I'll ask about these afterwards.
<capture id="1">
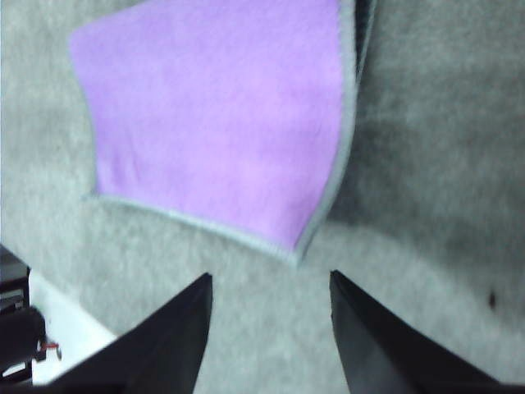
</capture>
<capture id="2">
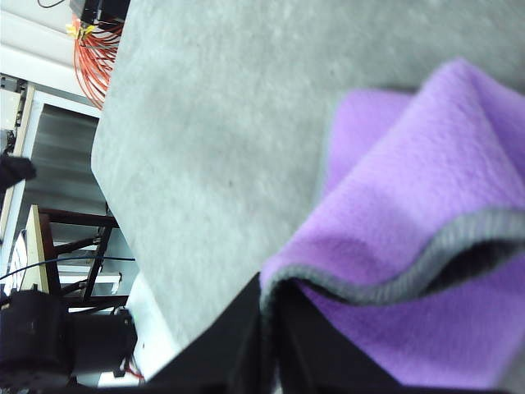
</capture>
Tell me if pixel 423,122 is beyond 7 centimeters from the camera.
Yes
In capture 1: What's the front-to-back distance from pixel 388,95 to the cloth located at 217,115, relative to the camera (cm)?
5.9
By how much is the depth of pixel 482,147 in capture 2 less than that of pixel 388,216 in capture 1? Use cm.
3.6
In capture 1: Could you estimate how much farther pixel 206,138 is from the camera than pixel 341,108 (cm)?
6.3
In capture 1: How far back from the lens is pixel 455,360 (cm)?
7.3
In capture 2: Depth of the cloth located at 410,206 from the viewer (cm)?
11.4
